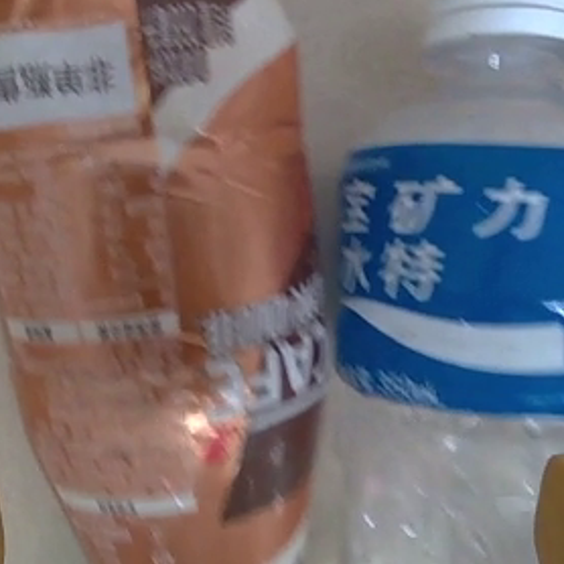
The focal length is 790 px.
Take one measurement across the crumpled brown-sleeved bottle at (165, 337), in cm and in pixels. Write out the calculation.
True size: about 5.3 cm
Endpoints: (8, 354), (321, 322)
Size in the image = sqrt((321 - 8)^2 + (354 - 322)^2) = 315 px
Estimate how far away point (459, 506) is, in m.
0.138
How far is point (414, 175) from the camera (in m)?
0.138
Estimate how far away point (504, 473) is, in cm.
13.5
